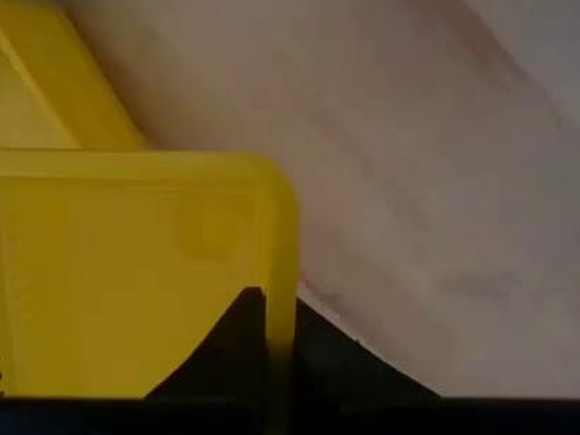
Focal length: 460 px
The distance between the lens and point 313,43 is 199 millimetres.
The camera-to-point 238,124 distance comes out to 221 millimetres.
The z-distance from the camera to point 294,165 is 225 millimetres.
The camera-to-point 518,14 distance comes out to 183 millimetres.
